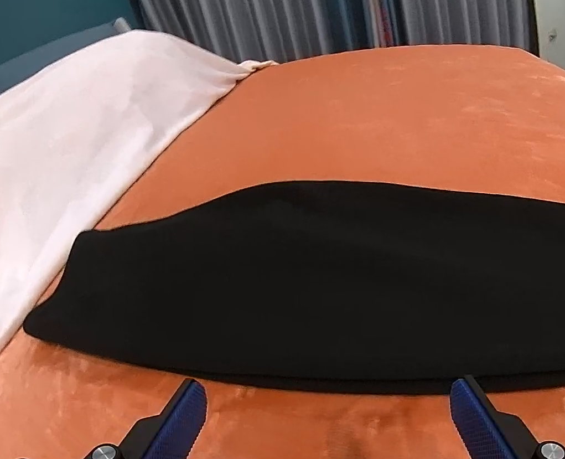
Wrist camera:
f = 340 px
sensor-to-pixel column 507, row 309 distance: 17.4 centimetres
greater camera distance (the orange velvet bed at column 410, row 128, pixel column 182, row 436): the orange velvet bed at column 410, row 128
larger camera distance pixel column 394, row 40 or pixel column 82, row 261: pixel column 394, row 40
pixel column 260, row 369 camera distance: 19.8 centimetres
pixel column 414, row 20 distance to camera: 160.8 centimetres
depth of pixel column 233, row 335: 22.5 centimetres
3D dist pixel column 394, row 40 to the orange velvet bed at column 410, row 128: 164.0 centimetres
